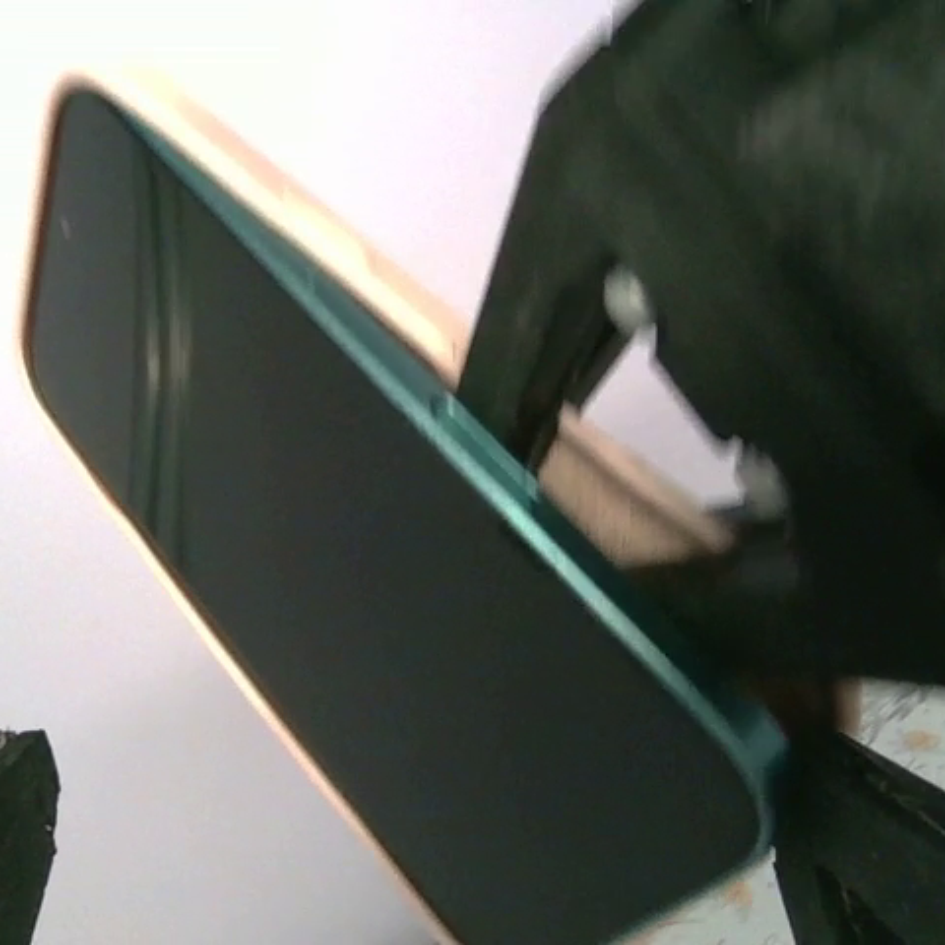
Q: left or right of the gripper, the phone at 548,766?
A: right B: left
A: A
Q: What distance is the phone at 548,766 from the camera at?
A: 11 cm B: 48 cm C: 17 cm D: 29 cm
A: A
